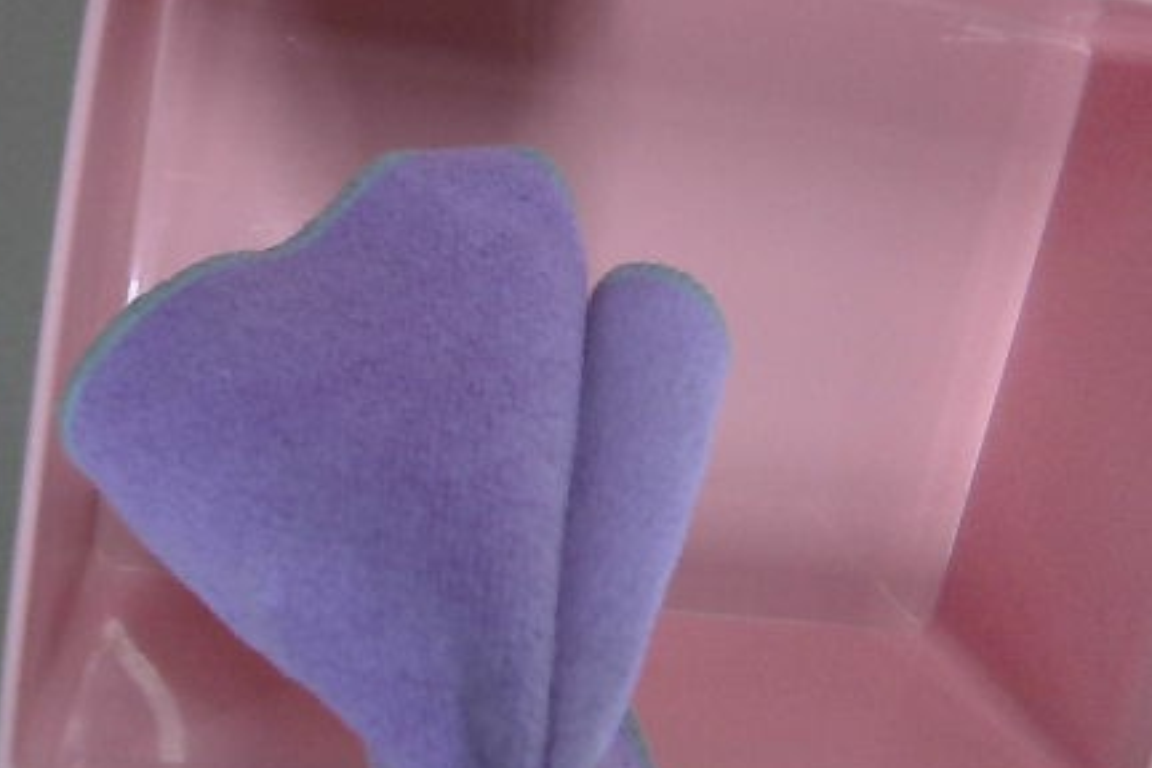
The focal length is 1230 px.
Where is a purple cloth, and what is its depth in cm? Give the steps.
Position in the image: (417, 462)
Edge pixels: (283, 667), (716, 312)
Apparent size = √((716 - 283)² + (667 - 312)²) = 560 px
Real size ≈ 8.9 cm
Distance = focal length × real size / apparent size = 1230 × 8.9 / 560 = 19.5 cm
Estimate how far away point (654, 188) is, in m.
0.40
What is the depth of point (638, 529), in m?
0.18
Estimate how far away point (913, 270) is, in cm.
41.5
